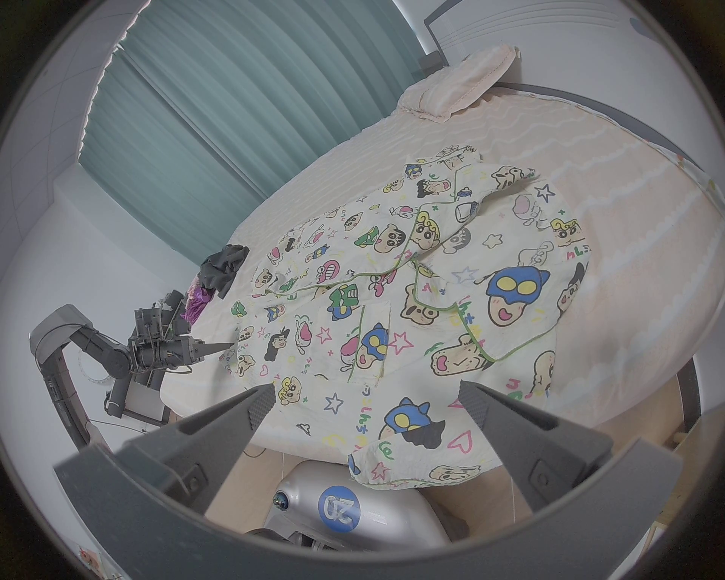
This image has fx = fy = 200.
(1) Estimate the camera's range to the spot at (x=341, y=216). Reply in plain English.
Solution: Maybe 0.410 meters.
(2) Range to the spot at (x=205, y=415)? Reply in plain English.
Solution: 0.048 meters from the camera.
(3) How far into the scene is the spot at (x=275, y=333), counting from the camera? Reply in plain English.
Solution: It's roughly 0.313 meters from the lens.
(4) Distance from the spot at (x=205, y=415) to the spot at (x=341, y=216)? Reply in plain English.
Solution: Estimated: 0.416 meters.
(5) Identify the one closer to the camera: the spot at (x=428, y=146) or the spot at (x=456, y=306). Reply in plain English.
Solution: I'd say the spot at (x=456, y=306).
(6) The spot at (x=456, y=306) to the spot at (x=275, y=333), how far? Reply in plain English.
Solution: 0.283 meters or so.
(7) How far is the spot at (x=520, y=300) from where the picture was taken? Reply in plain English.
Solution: Close to 0.119 meters.
